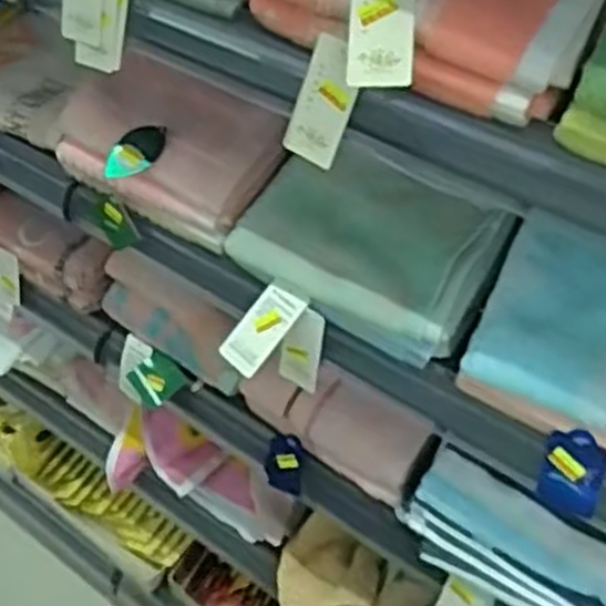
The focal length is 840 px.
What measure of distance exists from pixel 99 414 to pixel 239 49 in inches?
32.42

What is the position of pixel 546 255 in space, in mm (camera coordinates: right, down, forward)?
(185, -40, 677)

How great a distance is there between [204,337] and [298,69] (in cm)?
41.5

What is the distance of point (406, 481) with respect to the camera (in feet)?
2.72

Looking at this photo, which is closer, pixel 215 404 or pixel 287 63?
pixel 287 63

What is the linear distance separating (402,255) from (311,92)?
215 mm

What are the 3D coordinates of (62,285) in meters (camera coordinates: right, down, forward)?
(-0.282, -0.020, 0.962)

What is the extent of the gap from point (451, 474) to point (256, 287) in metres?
0.25

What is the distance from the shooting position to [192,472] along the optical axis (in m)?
1.16

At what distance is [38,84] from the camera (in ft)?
2.68

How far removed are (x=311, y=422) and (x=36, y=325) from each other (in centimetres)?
50.5

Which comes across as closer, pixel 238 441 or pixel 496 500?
pixel 496 500

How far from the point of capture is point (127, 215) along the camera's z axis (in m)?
0.74

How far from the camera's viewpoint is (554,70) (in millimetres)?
447

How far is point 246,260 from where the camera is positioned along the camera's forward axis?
2.280 ft

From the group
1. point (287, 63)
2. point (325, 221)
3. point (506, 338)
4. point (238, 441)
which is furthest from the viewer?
point (238, 441)

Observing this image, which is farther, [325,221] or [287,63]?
[325,221]

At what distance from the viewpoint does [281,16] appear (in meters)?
0.51

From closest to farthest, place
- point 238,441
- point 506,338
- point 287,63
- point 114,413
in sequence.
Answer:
point 287,63 < point 506,338 < point 238,441 < point 114,413

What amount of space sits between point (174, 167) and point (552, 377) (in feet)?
1.10

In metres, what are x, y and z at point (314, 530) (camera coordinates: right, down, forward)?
(0.009, 0.282, 1.134)

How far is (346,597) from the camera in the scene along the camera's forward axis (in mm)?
1081

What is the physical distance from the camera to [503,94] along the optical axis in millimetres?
460
